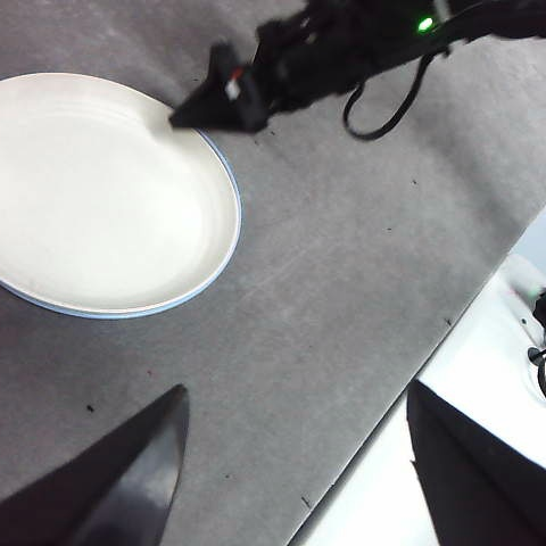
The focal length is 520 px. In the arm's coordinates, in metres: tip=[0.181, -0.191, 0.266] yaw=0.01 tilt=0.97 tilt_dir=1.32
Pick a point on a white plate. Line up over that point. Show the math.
White plate: pixel (81, 188)
Going straight down, the gripper lands at: (158, 524)
Offset right in the image ~ -0.093 m
Offset up in the image ~ 0.222 m
Image right, in the arm's axes = (cos(yaw), sin(yaw)) = (cos(0.01), sin(0.01)) = (1.000, 0.010)
Image up, in the arm's axes = (-sin(yaw), cos(yaw)) = (-0.010, 1.000)
Move = offset right * image right + offset up * image up = -0.093 * (1.000, 0.010) + 0.222 * (-0.010, 1.000) = (-0.095, 0.221) m
New position = tip + move = (0.181, -0.191) + (-0.095, 0.221) = (0.086, 0.030) m
Length of the move = sqrt((-0.095)**2 + 0.221**2) = 0.241 m
Already lined up (within 0.02 m)? 0.241 >= 0.02, so no
